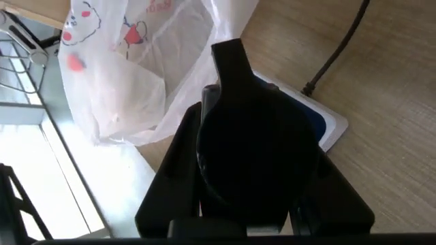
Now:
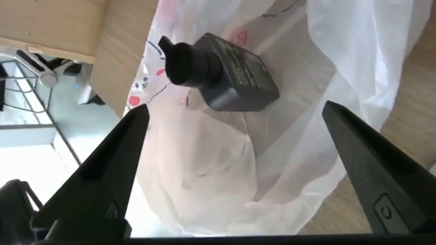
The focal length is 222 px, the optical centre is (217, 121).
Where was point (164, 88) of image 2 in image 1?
[94, 32]
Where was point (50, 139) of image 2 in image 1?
[38, 120]
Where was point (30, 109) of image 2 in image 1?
[22, 89]
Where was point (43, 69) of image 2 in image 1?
[35, 47]
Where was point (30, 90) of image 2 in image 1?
[23, 70]
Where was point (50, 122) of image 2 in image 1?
[40, 103]
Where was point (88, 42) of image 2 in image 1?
[62, 10]
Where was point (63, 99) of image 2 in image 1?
[55, 82]
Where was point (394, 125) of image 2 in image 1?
[250, 62]
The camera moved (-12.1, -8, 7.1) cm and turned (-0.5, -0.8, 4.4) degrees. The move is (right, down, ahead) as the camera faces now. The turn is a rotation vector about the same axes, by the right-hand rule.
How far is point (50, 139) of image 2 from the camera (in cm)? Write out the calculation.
In image 1: (38, 120)
Lens distortion: small
Without the rotation = (38, 120) rotated by (0.5, 0.8, -4.4) degrees = (43, 132)
Disparity in x = 43 - 50 = -7 px, too small to triangulate
Depth ≈ 237.0 cm
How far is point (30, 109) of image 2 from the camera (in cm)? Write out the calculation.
In image 1: (22, 89)
Lens distortion: small
Without the rotation = (22, 89) rotated by (0.5, 0.8, -4.4) degrees = (25, 102)
Disparity in y = 102 - 109 = -7 px, too small to triangulate
Depth ≈ 247.4 cm
